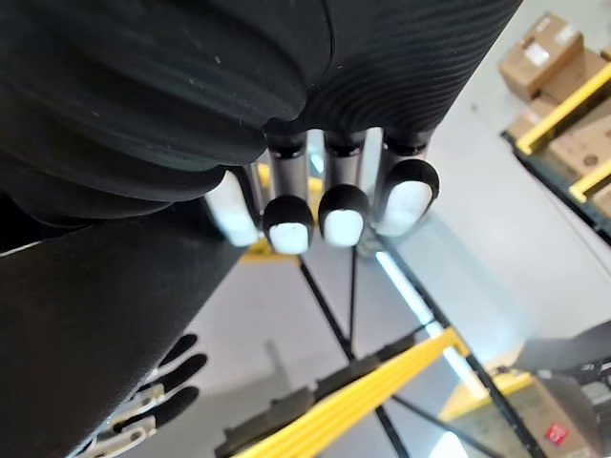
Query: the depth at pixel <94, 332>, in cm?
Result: 9.2 centimeters
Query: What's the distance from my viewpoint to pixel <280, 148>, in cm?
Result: 11.4 centimeters
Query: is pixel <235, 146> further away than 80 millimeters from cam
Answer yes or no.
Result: No
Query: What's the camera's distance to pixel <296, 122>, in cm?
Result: 9.3 centimeters
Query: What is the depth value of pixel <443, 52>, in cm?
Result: 6.4 centimeters
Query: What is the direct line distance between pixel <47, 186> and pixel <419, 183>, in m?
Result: 0.103 meters
